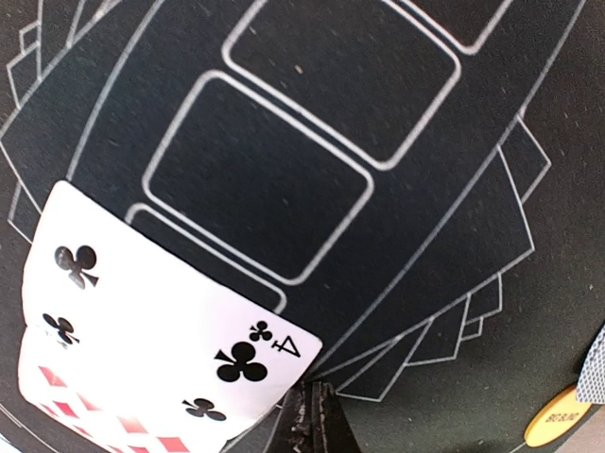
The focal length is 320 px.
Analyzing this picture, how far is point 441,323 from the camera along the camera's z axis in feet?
0.279

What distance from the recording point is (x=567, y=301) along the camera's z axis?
87 millimetres

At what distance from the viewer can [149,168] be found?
68mm

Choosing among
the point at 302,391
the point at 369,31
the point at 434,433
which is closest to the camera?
the point at 369,31

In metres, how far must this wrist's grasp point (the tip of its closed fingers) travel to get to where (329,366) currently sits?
0.014

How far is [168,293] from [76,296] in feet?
0.105

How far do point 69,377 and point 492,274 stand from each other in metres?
0.146

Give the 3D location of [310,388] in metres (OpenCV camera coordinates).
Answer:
(0.001, 0.048, 0.086)

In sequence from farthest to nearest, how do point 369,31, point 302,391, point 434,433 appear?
1. point 434,433
2. point 302,391
3. point 369,31

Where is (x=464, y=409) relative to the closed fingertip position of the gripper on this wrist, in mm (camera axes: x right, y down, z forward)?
(60, 18, 8)

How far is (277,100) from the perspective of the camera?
6.5cm

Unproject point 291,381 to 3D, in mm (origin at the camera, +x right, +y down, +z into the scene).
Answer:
(-5, 47, 88)

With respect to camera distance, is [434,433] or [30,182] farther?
[434,433]

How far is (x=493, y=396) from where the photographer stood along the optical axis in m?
0.100

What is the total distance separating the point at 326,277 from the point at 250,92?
0.047 m

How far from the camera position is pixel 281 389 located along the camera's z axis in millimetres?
88

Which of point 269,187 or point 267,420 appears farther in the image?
point 267,420

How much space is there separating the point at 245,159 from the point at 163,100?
24mm

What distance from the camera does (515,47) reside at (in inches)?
2.40

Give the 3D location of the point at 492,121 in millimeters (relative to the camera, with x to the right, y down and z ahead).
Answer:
(45, -25, 67)

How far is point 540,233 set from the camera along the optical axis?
77 mm

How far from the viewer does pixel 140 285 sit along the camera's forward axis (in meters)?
0.076

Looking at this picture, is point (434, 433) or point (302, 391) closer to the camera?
point (302, 391)

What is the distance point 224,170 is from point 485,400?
12.5 cm

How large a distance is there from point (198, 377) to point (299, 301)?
0.041 metres

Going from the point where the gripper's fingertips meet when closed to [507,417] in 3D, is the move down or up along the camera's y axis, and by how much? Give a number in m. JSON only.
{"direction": "down", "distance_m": 0.033}

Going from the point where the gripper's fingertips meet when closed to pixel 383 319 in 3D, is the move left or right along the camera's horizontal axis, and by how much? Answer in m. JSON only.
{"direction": "right", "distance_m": 0.019}
